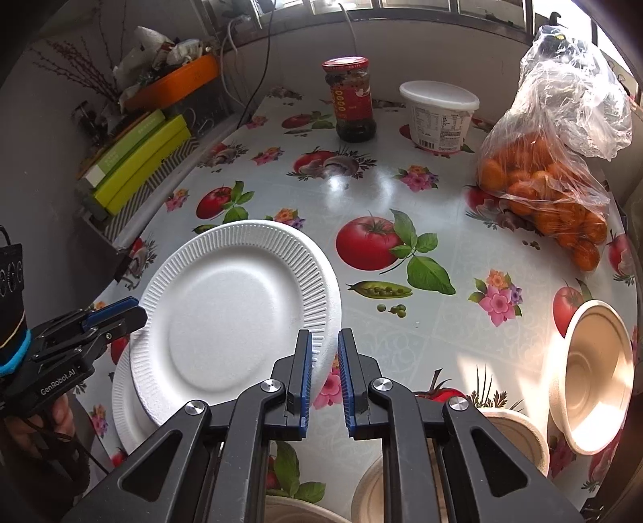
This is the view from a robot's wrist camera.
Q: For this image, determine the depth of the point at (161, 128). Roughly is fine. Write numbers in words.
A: Four hundred eleven millimetres
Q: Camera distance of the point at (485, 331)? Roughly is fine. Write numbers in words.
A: One hundred seventy-six millimetres
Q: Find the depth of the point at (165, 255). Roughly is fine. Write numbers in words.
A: Three hundred thirteen millimetres
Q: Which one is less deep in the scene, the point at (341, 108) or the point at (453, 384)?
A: The point at (453, 384)
